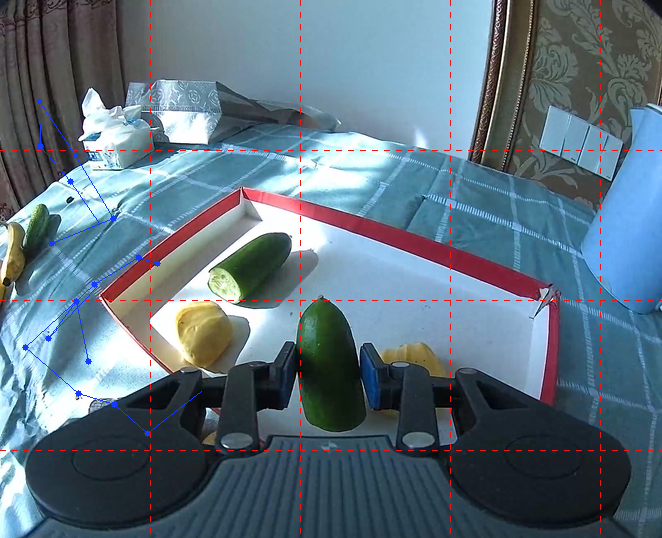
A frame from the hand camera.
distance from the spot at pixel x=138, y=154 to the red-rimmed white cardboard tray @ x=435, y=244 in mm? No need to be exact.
Around 542 mm.
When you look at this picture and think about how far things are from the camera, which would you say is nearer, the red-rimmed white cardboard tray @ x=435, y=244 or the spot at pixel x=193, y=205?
The red-rimmed white cardboard tray @ x=435, y=244 is the nearer one.
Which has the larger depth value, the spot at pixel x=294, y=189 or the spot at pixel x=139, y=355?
the spot at pixel x=294, y=189
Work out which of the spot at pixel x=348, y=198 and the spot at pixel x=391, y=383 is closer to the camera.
I'd say the spot at pixel x=391, y=383.
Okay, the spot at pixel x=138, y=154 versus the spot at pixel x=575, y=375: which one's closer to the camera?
That would be the spot at pixel x=575, y=375.
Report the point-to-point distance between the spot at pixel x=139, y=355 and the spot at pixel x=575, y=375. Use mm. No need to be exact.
Just about 349 mm.
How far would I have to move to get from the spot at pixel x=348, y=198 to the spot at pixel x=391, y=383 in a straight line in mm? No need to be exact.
297 mm or so.
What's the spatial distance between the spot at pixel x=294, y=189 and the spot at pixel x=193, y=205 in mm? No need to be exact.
approx 128 mm
